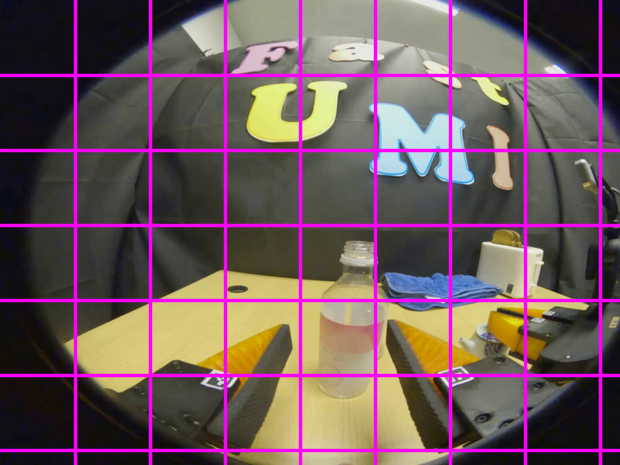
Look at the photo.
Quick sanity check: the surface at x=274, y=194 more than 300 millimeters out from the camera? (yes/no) yes
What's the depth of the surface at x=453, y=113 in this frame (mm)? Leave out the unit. 529
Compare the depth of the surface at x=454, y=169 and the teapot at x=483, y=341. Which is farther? surface at x=454, y=169
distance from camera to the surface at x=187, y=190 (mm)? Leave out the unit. 657
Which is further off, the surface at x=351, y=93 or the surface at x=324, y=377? surface at x=351, y=93
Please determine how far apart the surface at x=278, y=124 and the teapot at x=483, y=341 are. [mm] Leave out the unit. 807
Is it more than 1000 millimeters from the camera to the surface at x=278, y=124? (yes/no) no
